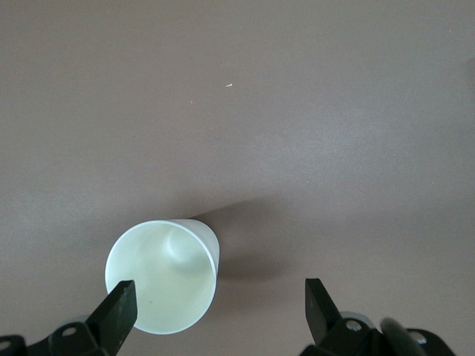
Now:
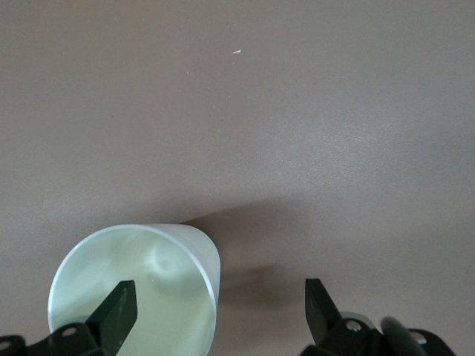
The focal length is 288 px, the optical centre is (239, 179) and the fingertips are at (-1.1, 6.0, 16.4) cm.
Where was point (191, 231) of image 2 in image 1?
[198, 224]
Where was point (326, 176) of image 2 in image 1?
[312, 175]
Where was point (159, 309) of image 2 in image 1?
[174, 281]
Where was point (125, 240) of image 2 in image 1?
[149, 231]
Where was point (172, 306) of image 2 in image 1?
[184, 279]
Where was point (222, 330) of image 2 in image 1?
[221, 297]
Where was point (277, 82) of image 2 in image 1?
[261, 108]
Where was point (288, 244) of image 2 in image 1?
[280, 231]
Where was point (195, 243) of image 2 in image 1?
[202, 233]
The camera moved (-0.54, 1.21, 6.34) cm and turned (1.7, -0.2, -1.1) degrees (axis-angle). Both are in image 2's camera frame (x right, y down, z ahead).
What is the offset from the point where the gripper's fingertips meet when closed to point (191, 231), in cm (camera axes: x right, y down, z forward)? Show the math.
Match in image 1: (198, 224)
Lens distortion: small
With the camera's turn undone = (198, 224) rotated by (-1.7, 0.2, 1.1) degrees = (198, 232)
Disparity in x = 198 - 191 = 7 px, too small to triangulate
Estimated depth ≈ 18.7 cm
Right of the camera = (x - centre x) · depth / focal length = (191 - 239) · 18.7 / 288 = -3.1 cm
Down from the camera = (y - centre y) · depth / focal length = (231 - 179) · 18.7 / 288 = 3.4 cm
Offset = (right, down, depth) - fingertips = (-3.1, 3.4, 18.7) - (-1.1, 6.0, 16.4) = (-2.0, -2.6, 2.3) cm
If I closed now, would that point be between the fingertips? no
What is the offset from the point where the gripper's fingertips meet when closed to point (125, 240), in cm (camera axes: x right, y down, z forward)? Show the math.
Match in image 1: (149, 231)
Lens distortion: small
With the camera's turn undone = (149, 231) rotated by (-1.7, 0.2, 1.1) degrees = (149, 238)
Disparity in x = 149 - 125 = 24 px
Pixels from centre = 149 - 239 = -90 px
Depth = (focal length · move right - pixels from centre · move ahead) / disparity = (288 · (-0.54) - (-90) · 6.34) / 24 = (-155.52 - (-570.6)) / 24 = 415.08 / 24 = 17.3 cm
Right of the camera = (x - centre x) · depth / focal length = (125 - 239) · 17.3 / 288 = -6.8 cm
Down from the camera = (y - centre y) · depth / focal length = (240 - 179) · 17.3 / 288 = 3.7 cm
Offset = (right, down, depth) - fingertips = (-6.8, 3.7, 17.3) - (-1.1, 6.0, 16.4) = (-5.7, -2.3, 0.9) cm
If I closed now, would that point be between the fingertips? no
